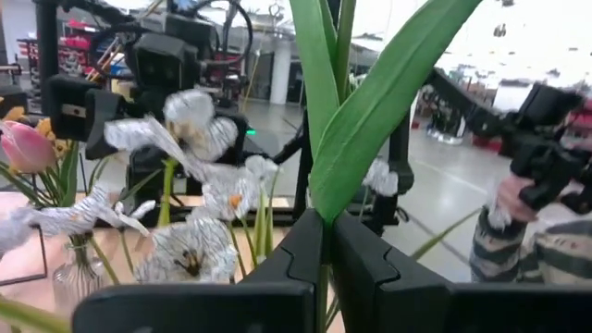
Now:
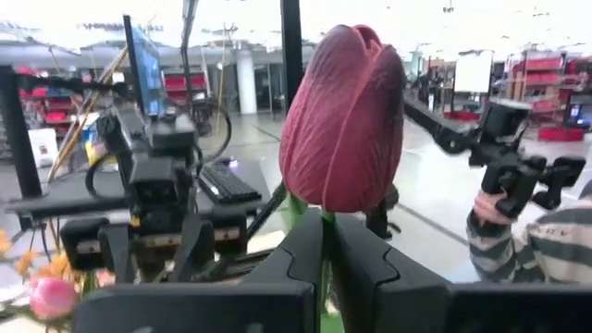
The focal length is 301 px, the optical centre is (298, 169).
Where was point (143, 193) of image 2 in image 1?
[145, 69]
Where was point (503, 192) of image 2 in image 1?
[532, 179]
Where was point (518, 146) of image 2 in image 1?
[560, 138]
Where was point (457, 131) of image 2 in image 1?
[493, 113]
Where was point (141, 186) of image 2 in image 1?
[144, 59]
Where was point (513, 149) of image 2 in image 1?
[555, 138]
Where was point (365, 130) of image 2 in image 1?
moved
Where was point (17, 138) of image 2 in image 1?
[47, 52]
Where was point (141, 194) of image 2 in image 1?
[143, 69]
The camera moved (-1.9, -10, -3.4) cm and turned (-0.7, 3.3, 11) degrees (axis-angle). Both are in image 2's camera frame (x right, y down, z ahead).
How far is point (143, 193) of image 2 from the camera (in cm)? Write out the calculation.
In image 1: (145, 69)
Lens distortion: small
With the camera's turn undone = (145, 69) rotated by (0.7, -3.3, -11) degrees = (104, 95)
Shift in y = 95 - 193 = -98 px
Pixels from centre = 95 - 169 = -74 px
Depth = (focal length × move down - pixels from centre × move ahead) / shift = (301 × (-10) - (-74) × (-3.4)) / (-98) = (-3010 - 251.6) / (-98) = -3261.6 / (-98) = 33.3 cm
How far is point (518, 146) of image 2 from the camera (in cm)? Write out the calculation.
In image 1: (560, 138)
Lens distortion: small
With the camera's turn undone = (560, 138) rotated by (0.7, -3.3, -11) degrees = (521, 90)
Shift in y = 90 - 146 = -56 px
Pixels from centre = 90 - 169 = -79 px
Depth = (focal length × move down - pixels from centre × move ahead) / shift = (301 × (-10) - (-79) × (-3.4)) / (-56) = (-3010 - 268.6) / (-56) = -3278.6 / (-56) = 58.5 cm
